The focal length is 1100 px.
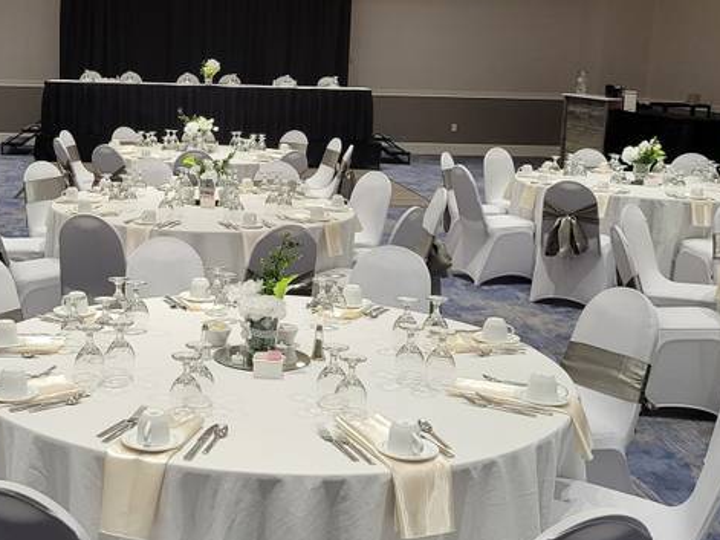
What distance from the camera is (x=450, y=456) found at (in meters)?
2.83

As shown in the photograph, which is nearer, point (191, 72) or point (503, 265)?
point (503, 265)

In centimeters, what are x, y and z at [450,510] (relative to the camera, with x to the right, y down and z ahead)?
(22, 60, 276)

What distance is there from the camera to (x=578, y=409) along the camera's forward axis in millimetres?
3354

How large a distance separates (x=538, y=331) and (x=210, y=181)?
8.18 ft

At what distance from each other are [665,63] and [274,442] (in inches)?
618

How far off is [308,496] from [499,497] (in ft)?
1.74

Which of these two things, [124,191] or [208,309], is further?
[124,191]

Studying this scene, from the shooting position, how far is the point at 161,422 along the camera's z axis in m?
2.74

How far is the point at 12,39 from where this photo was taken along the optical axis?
1745cm

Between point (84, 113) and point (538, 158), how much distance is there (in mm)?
7648

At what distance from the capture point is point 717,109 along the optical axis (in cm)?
1586

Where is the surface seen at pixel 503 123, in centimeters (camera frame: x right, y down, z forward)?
(236, -244, 1888)

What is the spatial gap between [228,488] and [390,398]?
0.76 m

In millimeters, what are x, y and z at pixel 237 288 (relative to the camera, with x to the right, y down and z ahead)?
(-444, 66, 3974)

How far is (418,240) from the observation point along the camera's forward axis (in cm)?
605

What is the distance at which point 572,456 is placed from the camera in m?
3.41

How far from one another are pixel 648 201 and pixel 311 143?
8.08m

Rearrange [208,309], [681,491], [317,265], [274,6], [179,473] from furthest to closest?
[274,6] → [317,265] → [681,491] → [208,309] → [179,473]

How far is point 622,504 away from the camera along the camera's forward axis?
3.46 m

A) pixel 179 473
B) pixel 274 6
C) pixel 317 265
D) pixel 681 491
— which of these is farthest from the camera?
pixel 274 6

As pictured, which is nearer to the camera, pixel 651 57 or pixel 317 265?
pixel 317 265

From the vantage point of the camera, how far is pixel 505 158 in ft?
34.9
